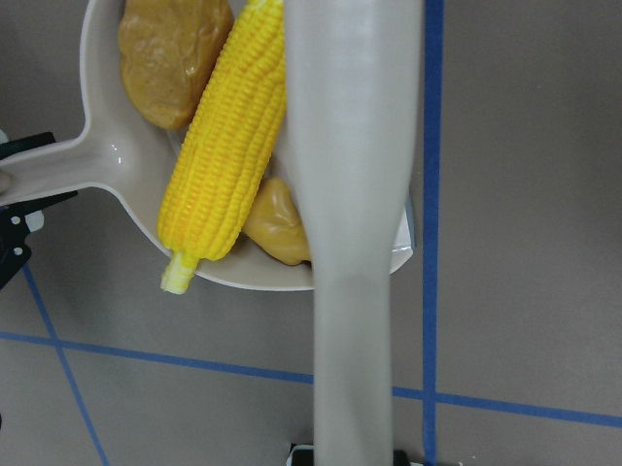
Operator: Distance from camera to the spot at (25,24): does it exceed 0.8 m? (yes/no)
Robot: No
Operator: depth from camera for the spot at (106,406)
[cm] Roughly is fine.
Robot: 51 cm
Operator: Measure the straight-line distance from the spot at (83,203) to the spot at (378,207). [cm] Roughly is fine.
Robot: 34 cm
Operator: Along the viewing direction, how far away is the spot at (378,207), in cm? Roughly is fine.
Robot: 12 cm
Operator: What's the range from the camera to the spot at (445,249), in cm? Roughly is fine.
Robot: 31 cm
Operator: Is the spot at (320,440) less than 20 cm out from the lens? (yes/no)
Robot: Yes
